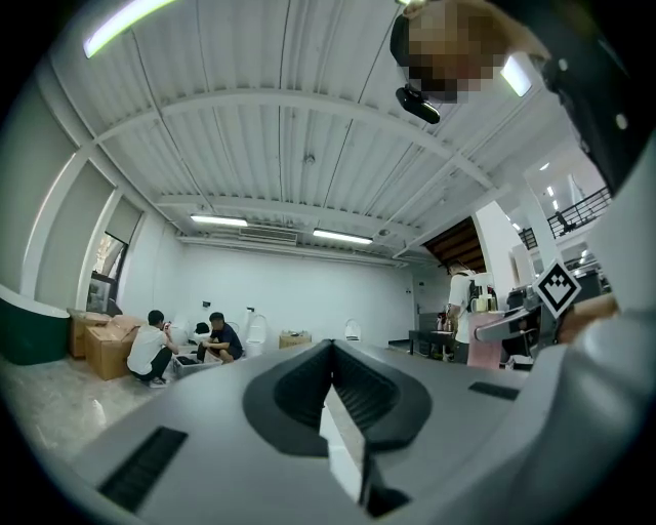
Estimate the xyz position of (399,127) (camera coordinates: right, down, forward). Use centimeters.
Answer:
(62.3, -121.5, 102.8)

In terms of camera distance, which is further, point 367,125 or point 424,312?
point 424,312

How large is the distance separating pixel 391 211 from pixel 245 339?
392.0 centimetres

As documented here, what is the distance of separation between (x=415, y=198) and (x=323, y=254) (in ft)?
7.414

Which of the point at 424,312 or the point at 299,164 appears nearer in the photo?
the point at 299,164

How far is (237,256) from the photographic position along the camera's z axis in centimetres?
345.6

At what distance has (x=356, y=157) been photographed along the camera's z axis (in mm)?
1595

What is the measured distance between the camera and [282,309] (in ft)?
11.119

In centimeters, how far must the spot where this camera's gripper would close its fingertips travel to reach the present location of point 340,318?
374.8

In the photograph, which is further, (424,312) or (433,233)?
(424,312)

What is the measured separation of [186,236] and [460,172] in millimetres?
5604

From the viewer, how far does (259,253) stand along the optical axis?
3605 millimetres

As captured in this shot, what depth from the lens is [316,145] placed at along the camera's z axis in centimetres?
146.2

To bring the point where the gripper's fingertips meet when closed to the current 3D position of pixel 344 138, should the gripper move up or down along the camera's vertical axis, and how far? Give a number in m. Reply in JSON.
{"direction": "up", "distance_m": 1.401}

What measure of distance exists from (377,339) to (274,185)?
13.412 ft

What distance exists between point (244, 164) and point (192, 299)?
3278mm

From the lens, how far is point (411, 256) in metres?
3.736

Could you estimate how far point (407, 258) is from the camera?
3.803 metres

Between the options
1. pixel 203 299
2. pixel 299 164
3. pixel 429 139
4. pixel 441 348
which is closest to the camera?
pixel 429 139

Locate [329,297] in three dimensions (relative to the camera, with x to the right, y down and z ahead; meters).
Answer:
(0.021, 0.804, 3.711)

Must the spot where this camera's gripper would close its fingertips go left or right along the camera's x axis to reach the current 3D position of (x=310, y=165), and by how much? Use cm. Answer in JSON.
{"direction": "left", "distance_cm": 24.2}

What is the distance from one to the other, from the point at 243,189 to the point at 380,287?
3.856m

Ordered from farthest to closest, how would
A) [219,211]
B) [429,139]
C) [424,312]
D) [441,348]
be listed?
[424,312]
[219,211]
[441,348]
[429,139]

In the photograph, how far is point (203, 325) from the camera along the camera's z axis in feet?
7.797

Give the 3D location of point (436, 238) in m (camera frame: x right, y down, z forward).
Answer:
(2.321, -0.576, 2.930)

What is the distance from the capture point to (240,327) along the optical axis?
9.982ft

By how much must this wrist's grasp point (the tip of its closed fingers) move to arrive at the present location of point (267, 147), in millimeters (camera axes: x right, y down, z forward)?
(-716, -1410, 1346)
